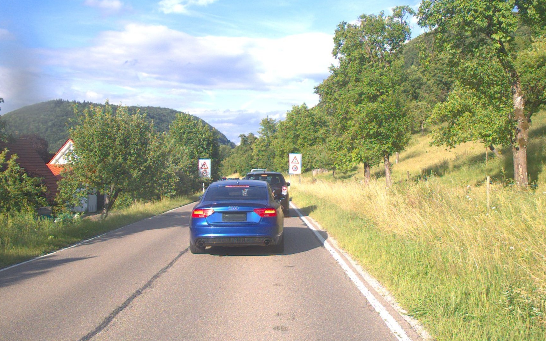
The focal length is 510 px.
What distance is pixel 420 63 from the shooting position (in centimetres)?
1306

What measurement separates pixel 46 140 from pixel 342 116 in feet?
199

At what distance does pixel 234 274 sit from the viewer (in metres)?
7.89

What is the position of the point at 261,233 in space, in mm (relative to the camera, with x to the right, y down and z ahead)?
(-206, 1049, 9028)

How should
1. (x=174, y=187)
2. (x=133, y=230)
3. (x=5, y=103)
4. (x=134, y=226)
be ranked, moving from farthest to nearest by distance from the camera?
(x=174, y=187), (x=134, y=226), (x=133, y=230), (x=5, y=103)

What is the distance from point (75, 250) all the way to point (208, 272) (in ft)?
15.1

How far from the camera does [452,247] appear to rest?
7.57 m

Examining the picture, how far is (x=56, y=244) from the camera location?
1205 centimetres

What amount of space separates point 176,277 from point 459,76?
9359 millimetres

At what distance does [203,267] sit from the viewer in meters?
8.54

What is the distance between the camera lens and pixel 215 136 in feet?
206

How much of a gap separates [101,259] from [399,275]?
5604mm

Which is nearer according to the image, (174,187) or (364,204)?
(364,204)

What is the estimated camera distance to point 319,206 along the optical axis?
21.3 meters

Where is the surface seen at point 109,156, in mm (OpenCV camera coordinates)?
(-9326, -790, 29518)

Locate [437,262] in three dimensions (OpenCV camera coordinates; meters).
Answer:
(2.45, 1.30, 7.57)

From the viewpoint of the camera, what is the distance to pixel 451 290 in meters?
6.44

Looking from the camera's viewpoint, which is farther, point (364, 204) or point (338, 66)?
point (338, 66)

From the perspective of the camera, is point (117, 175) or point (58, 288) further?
point (117, 175)

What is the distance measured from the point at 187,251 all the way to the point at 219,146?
52234 mm

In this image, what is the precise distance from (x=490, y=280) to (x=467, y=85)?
8.58m

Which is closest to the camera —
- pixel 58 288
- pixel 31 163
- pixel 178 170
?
pixel 58 288

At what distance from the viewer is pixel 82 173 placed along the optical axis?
2930 centimetres
